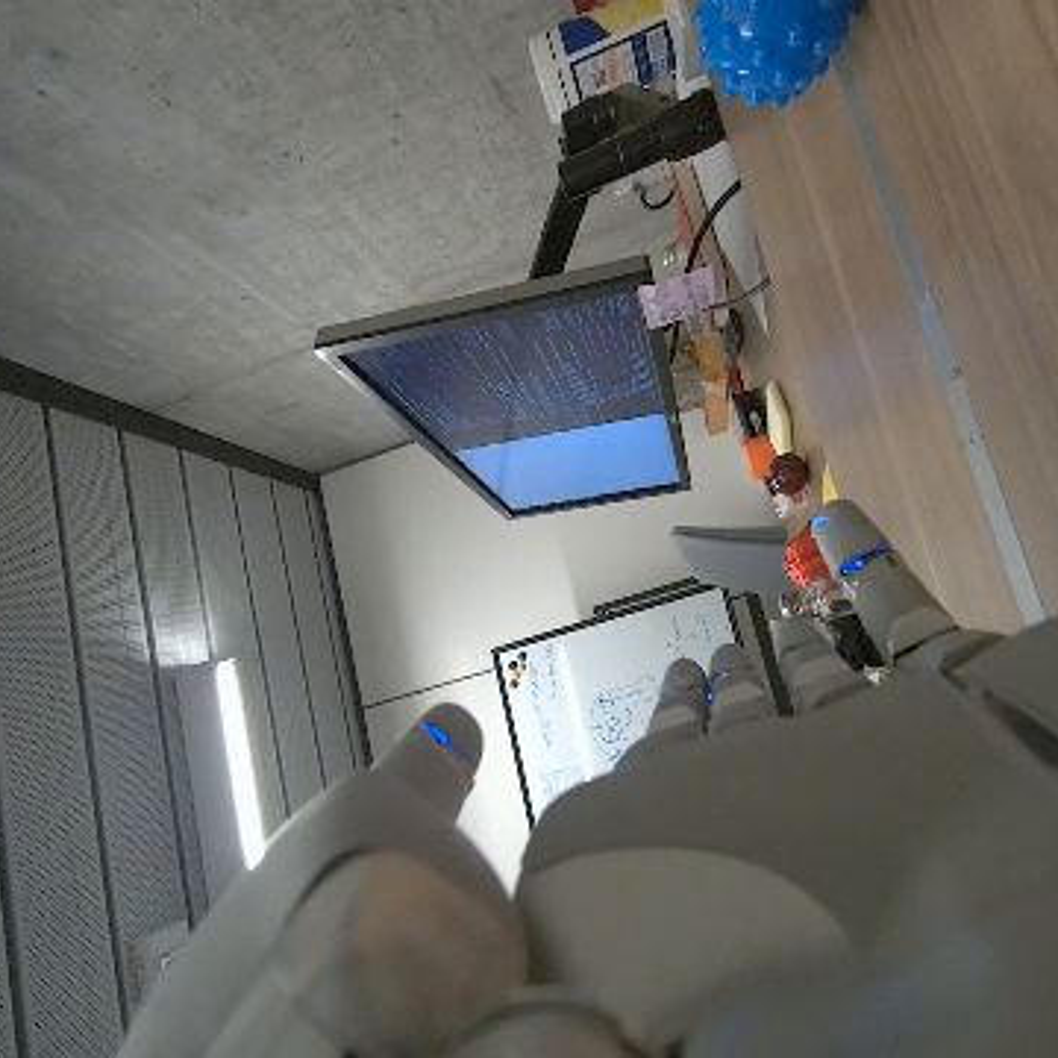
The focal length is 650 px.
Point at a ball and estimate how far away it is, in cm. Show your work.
Position in the image: (780, 45)
Opposite edges: (700, 54), (836, 54)
Span in the image = 836 − 700 = 136 px
Real span ≈ 5.2 cm
Distance = focal length × real span ÷ span in the image = 650 × 5.2 ÷ 136 = 24.9 cm
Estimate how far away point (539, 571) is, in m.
2.444
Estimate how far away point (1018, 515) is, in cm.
23.8
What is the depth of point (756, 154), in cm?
48.3
